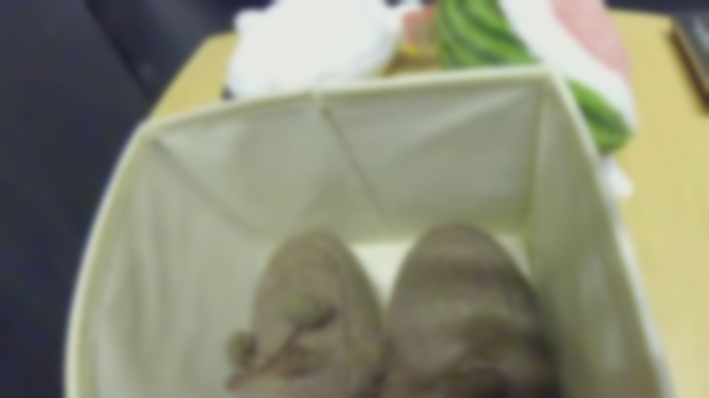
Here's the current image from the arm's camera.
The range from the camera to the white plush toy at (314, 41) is 33.7 cm.
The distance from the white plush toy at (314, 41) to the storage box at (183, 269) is 22.8 cm.
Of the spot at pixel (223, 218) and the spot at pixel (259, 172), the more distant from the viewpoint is the spot at pixel (223, 218).
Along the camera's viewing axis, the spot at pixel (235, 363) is 23.8 cm out.
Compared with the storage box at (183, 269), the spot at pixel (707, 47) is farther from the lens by 6.4 cm.
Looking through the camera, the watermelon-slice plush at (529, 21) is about 23.8 cm away.
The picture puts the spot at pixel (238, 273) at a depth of 27.6 cm.
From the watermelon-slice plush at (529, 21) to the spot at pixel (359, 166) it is 15.7 cm.
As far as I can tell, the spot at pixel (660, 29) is 38.3 cm from the camera.
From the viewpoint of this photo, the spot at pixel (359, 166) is 21.9 cm away.
